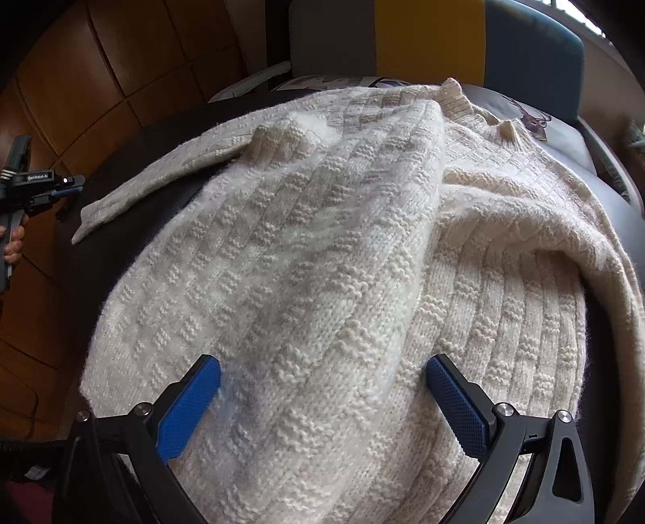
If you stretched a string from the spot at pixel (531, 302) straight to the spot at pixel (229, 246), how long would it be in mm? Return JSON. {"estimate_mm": 188}
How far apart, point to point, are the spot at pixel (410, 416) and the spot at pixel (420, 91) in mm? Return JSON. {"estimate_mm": 318}
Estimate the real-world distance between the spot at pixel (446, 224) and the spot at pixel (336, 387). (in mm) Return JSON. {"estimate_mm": 104}
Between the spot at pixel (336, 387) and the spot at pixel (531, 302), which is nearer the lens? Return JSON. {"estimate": "spot at pixel (336, 387)"}
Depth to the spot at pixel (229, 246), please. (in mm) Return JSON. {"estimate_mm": 155}
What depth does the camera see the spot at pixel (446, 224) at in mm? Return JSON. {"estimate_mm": 123}
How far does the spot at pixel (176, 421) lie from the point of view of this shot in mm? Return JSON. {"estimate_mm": 66}
